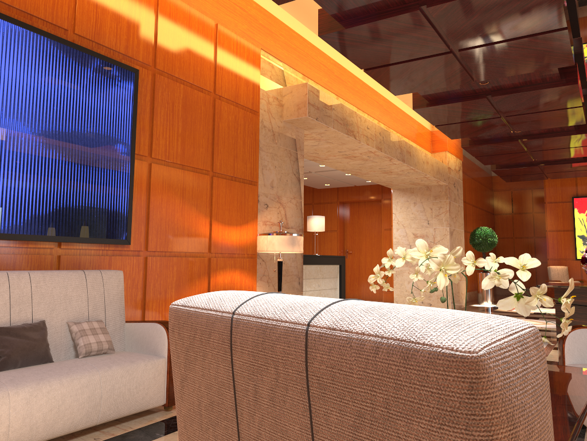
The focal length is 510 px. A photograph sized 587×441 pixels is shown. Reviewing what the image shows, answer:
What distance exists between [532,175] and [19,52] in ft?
41.6

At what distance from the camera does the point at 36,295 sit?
10.3ft

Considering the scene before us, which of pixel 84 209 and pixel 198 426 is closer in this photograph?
pixel 198 426

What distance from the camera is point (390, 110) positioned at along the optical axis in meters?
9.40

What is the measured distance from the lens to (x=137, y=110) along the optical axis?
14.0 feet

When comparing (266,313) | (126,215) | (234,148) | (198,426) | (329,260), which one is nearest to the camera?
(266,313)

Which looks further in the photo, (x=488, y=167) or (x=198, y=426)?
(x=488, y=167)

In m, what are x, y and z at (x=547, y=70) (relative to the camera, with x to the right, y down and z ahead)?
(3.13, -1.59, 6.27)

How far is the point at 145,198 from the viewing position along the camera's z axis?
4282 millimetres

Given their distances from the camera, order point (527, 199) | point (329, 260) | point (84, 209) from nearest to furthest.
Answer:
1. point (84, 209)
2. point (329, 260)
3. point (527, 199)

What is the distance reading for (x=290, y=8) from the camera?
6420mm

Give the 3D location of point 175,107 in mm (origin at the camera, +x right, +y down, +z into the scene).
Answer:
(-1078, -850, 4649)

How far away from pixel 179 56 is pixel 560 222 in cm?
1289

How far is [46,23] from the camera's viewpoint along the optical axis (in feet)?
11.9

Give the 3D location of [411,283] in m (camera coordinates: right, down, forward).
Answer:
(2.66, 1.89, 11.45)

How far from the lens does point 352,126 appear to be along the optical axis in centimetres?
714

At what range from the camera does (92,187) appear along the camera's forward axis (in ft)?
12.4

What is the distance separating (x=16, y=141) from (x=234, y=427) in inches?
128

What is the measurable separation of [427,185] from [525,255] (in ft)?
31.6

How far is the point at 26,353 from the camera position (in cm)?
289

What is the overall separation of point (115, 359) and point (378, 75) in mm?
4493

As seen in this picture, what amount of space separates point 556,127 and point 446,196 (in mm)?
2901

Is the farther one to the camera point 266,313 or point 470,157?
point 470,157
